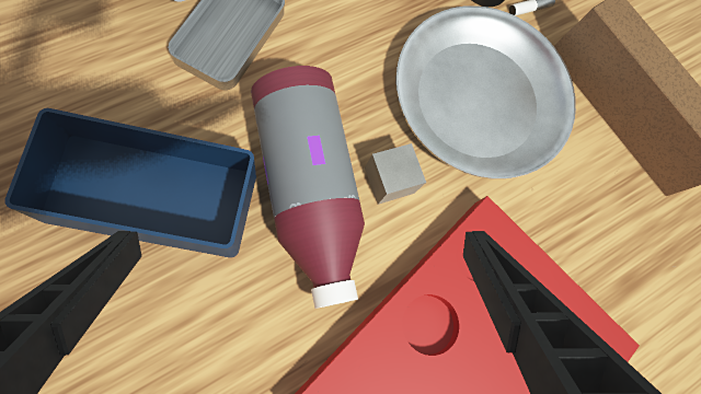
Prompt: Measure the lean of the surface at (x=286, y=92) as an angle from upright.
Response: about 74°

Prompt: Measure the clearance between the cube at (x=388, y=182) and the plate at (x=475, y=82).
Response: about 12 mm

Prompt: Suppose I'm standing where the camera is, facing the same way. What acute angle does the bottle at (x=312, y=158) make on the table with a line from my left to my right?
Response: about 78°

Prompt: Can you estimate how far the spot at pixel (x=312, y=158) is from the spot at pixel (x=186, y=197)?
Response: about 107 mm

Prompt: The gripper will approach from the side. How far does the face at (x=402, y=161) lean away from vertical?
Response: about 90°

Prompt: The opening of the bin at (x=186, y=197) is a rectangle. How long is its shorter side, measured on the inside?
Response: about 64 mm

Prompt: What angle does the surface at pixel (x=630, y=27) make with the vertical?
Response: about 90°

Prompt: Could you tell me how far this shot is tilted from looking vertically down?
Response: about 17°

